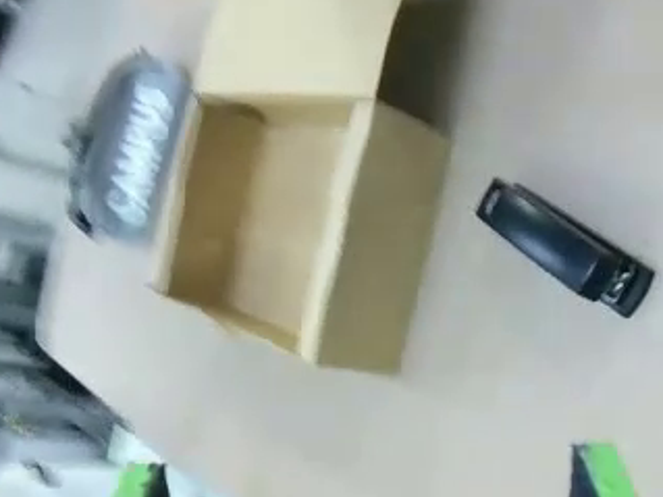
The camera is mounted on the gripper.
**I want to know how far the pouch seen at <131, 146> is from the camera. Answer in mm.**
858

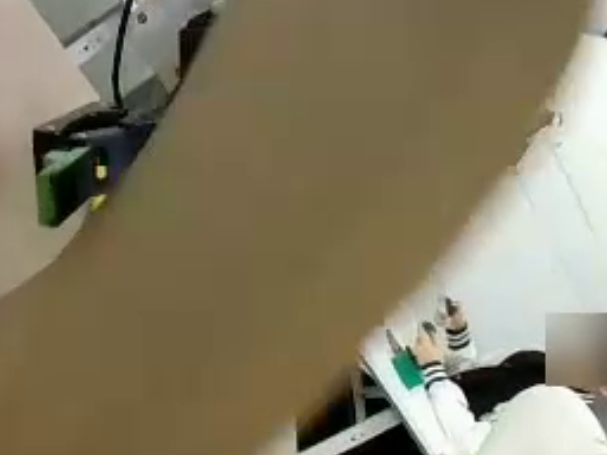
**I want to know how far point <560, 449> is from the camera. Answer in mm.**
772

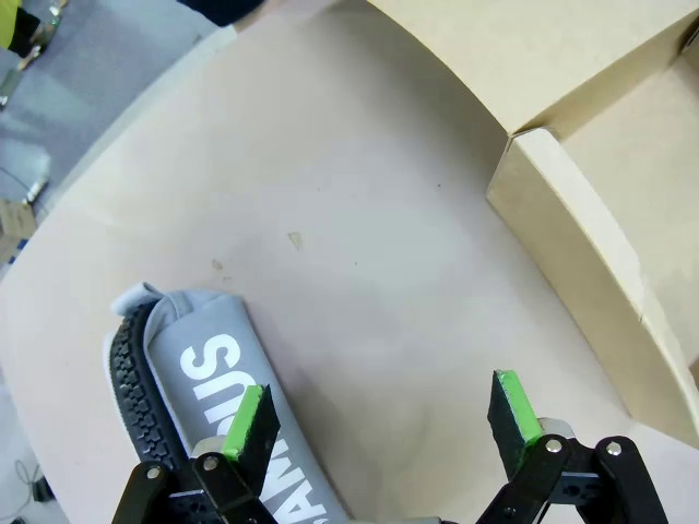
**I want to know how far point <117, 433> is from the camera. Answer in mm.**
271

